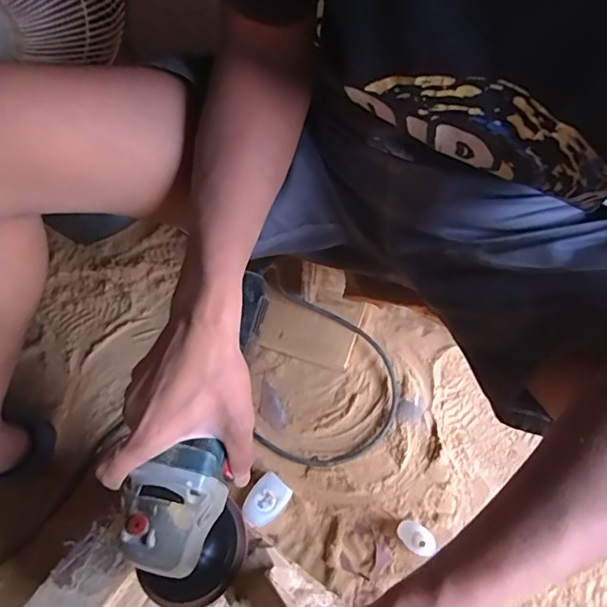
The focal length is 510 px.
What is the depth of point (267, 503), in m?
0.62
